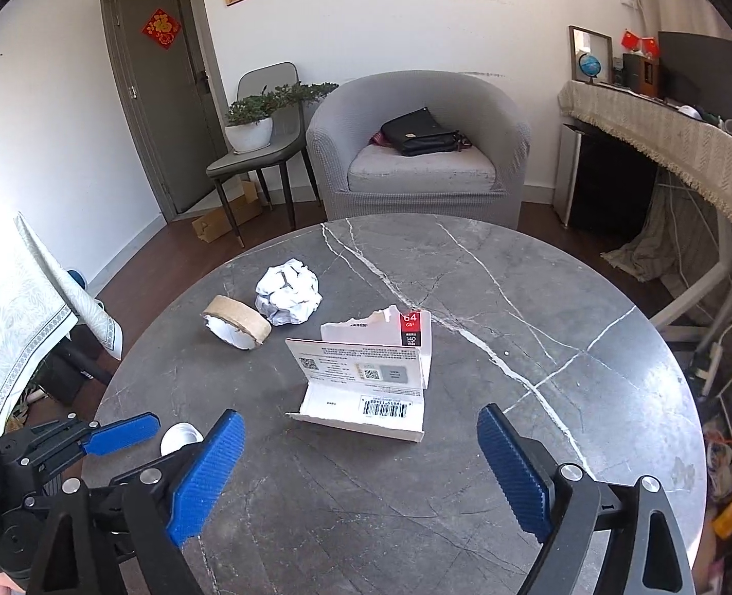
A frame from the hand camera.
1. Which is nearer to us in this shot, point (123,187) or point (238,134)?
point (238,134)
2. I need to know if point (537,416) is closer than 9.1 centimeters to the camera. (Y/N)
N
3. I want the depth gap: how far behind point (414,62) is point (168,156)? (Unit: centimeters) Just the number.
72.4
